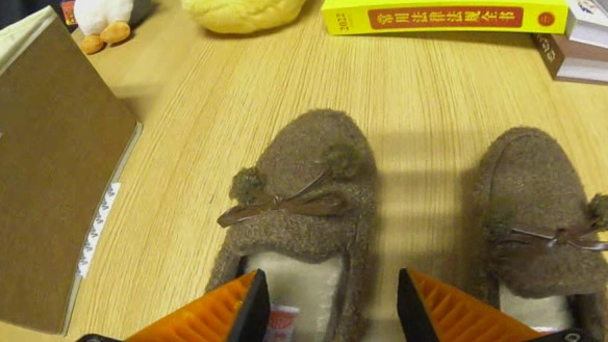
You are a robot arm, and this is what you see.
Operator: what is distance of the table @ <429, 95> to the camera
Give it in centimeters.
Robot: 28.8 cm.
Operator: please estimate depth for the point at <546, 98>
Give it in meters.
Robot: 0.257 m.
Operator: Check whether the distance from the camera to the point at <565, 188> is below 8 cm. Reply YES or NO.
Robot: NO.
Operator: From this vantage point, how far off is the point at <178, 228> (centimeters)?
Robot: 27.0 cm.
